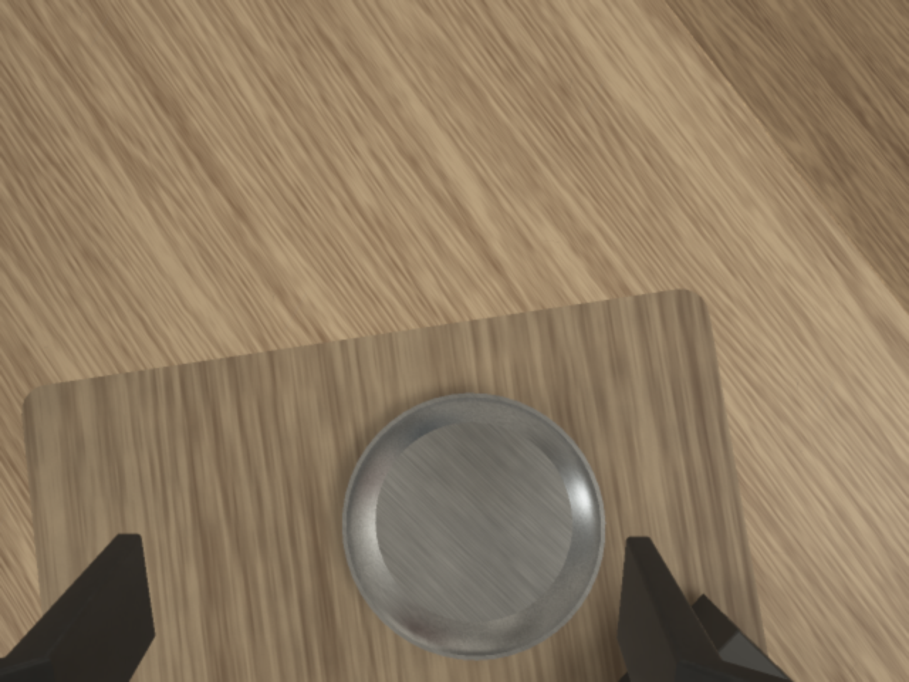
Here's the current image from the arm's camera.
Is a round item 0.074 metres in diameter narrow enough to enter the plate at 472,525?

yes

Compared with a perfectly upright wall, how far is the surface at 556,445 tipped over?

53°

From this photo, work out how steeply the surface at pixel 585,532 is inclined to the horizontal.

35°

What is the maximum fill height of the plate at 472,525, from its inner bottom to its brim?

0.012 metres

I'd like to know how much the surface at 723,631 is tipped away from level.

90°

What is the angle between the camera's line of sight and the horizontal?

85°

